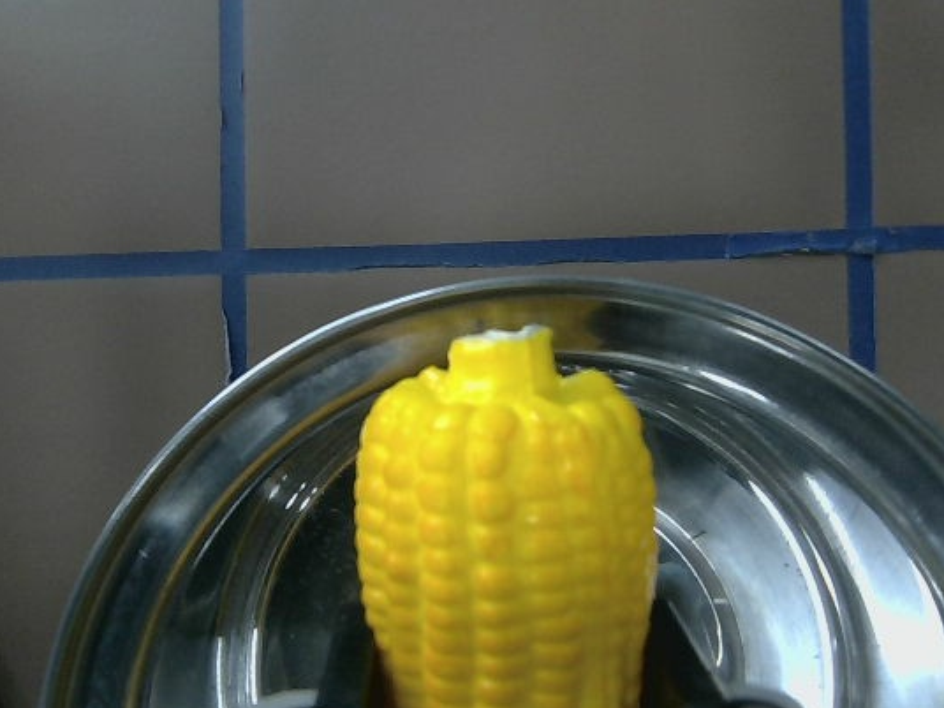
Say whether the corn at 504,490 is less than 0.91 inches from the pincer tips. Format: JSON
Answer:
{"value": false}
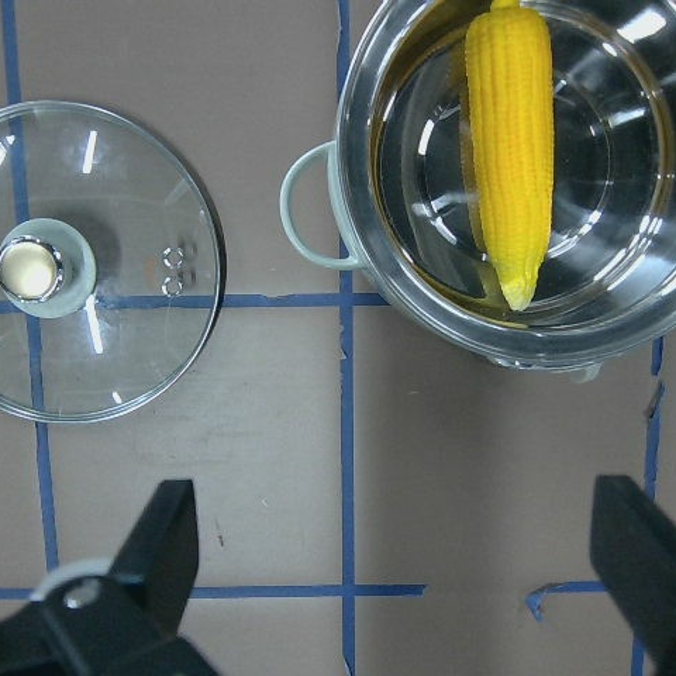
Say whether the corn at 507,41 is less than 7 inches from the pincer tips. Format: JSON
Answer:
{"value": false}
